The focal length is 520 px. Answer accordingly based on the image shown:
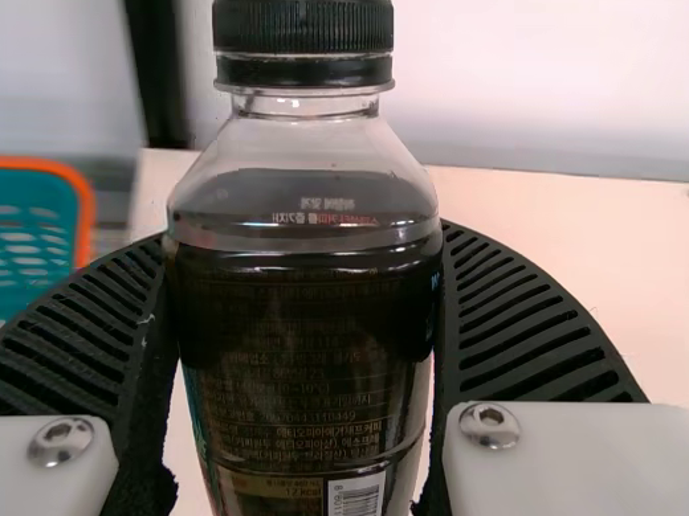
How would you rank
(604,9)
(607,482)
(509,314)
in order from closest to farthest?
(607,482), (509,314), (604,9)

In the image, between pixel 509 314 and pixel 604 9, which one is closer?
pixel 509 314

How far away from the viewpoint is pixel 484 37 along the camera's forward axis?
0.456 meters

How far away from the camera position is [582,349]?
0.287 ft

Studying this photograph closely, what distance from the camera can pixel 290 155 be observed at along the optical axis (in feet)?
0.337

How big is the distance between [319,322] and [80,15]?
396mm

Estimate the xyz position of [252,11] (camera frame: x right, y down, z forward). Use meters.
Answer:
(-0.017, -0.046, 0.094)

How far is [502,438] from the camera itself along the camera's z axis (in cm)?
6.9

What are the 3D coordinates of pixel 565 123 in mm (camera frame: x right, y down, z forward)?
(238, -145, 550)

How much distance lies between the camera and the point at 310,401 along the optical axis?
0.340 feet

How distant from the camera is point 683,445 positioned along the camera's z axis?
0.067m

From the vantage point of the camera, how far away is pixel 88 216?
1.272ft

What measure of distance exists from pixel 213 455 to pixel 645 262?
1.777ft

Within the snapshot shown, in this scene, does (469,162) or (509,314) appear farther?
(469,162)

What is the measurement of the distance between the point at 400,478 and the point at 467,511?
64 mm

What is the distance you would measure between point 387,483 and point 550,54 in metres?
0.470

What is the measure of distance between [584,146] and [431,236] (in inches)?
21.76

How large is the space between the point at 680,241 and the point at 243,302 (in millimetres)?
598

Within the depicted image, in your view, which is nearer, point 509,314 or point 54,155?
point 509,314

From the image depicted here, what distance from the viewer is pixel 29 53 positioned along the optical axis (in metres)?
0.404

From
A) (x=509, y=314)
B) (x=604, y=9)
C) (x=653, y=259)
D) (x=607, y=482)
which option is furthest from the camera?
(x=653, y=259)

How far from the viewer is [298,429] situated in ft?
0.347

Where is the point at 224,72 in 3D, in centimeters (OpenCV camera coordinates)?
(-2.4, -3.7, 10.2)
